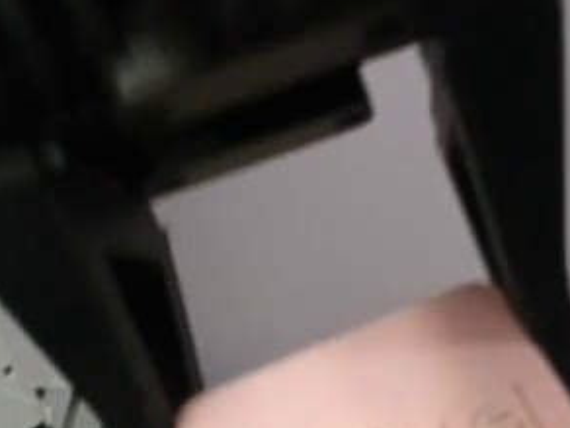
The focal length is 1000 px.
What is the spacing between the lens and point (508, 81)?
0.144m

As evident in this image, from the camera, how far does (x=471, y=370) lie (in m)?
0.147

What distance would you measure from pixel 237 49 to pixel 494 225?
0.153ft

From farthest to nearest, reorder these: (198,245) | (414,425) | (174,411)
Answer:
(198,245) → (174,411) → (414,425)

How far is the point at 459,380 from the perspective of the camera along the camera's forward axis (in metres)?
0.147

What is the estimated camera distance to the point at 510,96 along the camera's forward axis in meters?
0.144

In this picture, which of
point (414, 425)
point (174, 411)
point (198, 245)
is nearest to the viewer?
point (414, 425)

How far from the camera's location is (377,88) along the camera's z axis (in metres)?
0.649

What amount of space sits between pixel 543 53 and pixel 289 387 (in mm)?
65

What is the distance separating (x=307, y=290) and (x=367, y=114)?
0.531 meters

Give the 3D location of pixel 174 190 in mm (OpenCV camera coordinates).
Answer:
(-22, -5, 200)

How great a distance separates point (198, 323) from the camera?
735mm

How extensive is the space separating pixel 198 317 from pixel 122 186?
54.7cm

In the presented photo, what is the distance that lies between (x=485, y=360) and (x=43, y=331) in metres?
0.068

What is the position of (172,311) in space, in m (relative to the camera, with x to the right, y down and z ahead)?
(-0.022, 0.019, 0.190)

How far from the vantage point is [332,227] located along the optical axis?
0.695 m

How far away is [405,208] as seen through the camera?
688 millimetres

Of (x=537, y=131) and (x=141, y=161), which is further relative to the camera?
(x=141, y=161)

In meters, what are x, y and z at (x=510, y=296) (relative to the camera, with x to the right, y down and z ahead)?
(0.036, 0.013, 0.155)

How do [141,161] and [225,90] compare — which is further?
[141,161]

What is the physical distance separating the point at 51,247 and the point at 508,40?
0.074 meters

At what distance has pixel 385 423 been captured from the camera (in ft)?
0.476

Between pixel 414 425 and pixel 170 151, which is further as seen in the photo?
pixel 170 151
